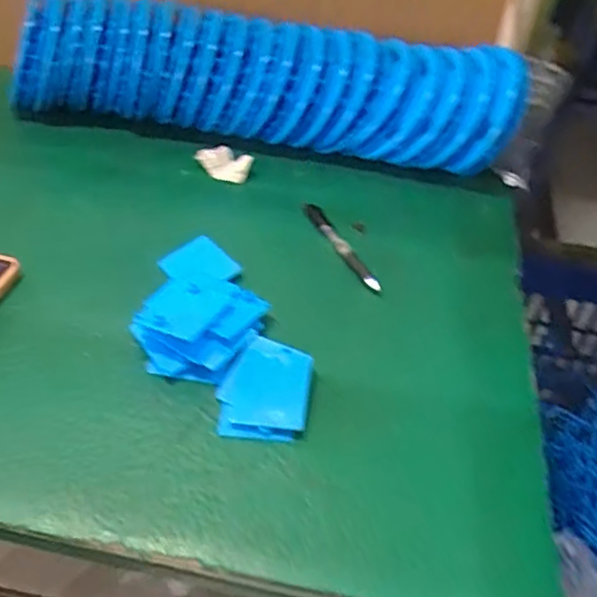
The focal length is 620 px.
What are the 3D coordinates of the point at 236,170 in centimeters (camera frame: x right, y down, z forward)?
(-6.4, -13.1, 63.7)

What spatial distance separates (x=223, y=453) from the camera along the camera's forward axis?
426 millimetres

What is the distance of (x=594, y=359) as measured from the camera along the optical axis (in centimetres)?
104.2

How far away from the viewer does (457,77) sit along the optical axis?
0.604m

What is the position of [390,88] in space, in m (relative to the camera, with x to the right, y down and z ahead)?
(0.092, -0.209, 0.617)

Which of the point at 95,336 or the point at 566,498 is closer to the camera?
the point at 95,336

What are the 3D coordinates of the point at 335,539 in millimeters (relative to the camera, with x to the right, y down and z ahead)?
(23, 151, 392)

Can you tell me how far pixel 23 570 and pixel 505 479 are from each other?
1.462ft

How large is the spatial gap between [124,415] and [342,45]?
420mm

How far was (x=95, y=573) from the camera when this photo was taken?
1.933 feet

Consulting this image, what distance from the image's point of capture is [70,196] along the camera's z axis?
0.639 metres

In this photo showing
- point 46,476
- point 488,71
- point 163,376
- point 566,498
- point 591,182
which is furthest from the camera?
point 591,182

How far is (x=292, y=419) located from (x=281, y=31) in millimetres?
400

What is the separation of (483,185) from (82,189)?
41.7 cm

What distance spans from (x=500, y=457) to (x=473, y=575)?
0.084m

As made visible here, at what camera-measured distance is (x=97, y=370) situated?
47.2 cm

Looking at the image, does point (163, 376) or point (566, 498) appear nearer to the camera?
point (163, 376)

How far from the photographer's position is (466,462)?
434 millimetres

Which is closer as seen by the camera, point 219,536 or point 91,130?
point 219,536

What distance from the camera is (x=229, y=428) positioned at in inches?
17.22

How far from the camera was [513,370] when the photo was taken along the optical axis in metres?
0.471

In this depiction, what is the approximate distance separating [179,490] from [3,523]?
10.6 cm

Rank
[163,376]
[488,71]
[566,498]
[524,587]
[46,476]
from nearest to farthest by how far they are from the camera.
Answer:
[524,587] < [46,476] < [163,376] < [488,71] < [566,498]
